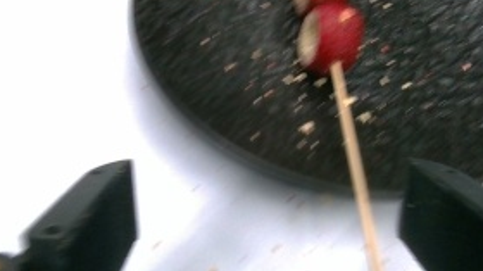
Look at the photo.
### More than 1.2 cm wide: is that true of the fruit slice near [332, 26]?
yep

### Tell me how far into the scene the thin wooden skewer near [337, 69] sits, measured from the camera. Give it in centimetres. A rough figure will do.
16 cm

